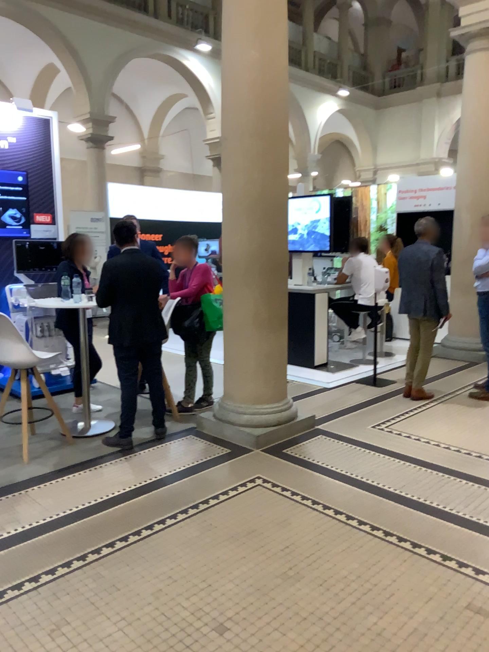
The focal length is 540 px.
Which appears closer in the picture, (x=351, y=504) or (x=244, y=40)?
(x=351, y=504)

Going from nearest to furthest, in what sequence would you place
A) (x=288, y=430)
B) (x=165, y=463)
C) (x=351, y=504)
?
(x=351, y=504) < (x=165, y=463) < (x=288, y=430)

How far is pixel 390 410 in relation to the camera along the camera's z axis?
4.91 meters

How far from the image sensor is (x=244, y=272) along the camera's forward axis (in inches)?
162

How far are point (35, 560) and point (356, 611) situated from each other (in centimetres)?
153

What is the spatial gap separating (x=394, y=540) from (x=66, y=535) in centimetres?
172

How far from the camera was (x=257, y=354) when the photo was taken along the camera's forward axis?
4195 mm

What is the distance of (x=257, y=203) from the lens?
4008 millimetres

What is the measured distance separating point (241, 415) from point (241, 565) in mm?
1799

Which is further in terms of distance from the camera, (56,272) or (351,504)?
(56,272)

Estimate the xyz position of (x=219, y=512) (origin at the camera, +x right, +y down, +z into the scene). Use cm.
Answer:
(-15, 108, 309)

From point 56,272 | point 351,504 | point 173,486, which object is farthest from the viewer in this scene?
point 56,272

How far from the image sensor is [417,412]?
484 centimetres

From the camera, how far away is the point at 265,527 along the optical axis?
9.60 ft

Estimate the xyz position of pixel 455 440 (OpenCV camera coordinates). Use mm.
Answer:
(1630, 903, 4176)

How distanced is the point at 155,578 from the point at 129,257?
225 centimetres

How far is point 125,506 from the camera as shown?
10.3 feet

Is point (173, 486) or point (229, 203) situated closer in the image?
point (173, 486)

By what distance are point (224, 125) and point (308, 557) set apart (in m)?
3.02

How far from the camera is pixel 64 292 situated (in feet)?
15.0

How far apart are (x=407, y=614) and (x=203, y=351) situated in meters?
2.97

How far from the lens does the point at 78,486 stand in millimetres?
3430

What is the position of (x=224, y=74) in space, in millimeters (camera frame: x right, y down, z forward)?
(-158, -1847, 3979)
